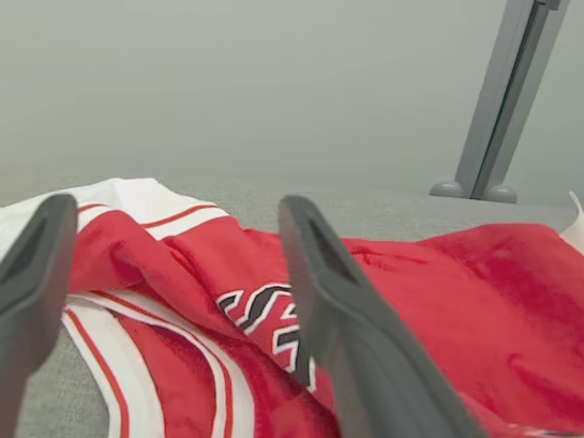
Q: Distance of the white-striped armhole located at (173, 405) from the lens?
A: Approximately 0.221 m.
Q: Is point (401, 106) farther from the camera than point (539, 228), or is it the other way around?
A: Point (401, 106) lies farther out.
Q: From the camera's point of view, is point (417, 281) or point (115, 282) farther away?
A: Point (417, 281), by depth.
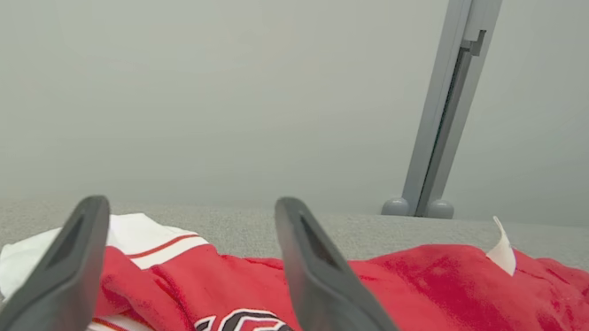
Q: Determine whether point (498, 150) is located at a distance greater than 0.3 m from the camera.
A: Yes.
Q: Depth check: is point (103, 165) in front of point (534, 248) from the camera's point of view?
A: No.
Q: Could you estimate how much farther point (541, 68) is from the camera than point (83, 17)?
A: It's 0.096 m deeper.
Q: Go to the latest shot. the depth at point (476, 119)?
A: About 0.695 m.
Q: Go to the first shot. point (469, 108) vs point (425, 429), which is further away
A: I think point (469, 108).
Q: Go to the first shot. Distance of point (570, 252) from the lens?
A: It's 0.287 m away.
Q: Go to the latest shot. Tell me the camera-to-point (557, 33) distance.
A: I'd estimate 0.652 m.
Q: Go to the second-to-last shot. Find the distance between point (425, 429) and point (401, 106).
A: Straight line: 0.647 m.
